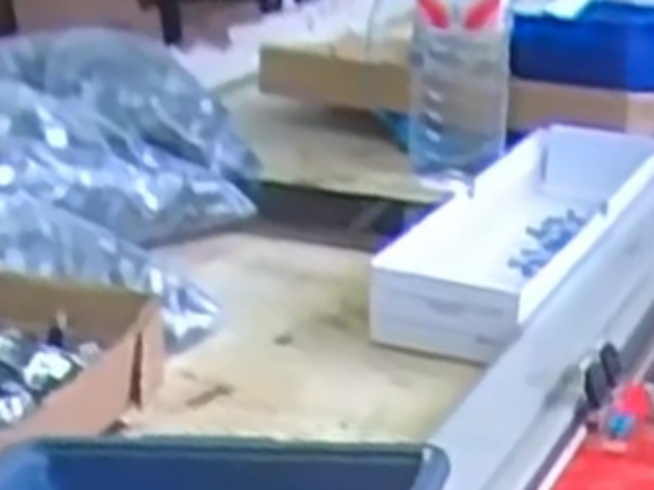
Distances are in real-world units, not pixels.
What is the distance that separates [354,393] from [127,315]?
134 mm

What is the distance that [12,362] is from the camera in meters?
0.537

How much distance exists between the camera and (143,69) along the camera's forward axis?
891 mm

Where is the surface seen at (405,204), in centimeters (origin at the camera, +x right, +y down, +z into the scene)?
(5.0, -2.6, 94.5)

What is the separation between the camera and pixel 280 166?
1.050 metres

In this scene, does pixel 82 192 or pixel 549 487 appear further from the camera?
pixel 82 192

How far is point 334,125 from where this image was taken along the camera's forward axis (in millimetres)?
1100

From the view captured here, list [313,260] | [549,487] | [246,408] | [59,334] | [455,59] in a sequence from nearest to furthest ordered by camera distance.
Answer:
[549,487], [59,334], [246,408], [313,260], [455,59]

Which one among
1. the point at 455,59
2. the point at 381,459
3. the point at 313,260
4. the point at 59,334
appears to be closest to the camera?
the point at 381,459

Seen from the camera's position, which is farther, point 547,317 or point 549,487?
point 547,317

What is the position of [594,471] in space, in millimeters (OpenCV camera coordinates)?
(101, 86, 550)

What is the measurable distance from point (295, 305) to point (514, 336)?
0.137m

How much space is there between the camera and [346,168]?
3.347 ft

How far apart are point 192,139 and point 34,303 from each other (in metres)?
0.290

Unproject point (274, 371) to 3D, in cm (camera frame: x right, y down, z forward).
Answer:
(-2.5, 6.0, 70.6)

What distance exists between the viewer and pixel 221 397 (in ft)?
2.224

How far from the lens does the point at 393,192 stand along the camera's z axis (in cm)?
96.6

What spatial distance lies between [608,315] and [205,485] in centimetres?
32.5

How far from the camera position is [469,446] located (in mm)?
558

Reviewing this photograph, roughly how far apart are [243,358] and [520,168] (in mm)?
308

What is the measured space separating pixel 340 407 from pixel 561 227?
0.255 m

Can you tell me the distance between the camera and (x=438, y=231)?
2.756 ft
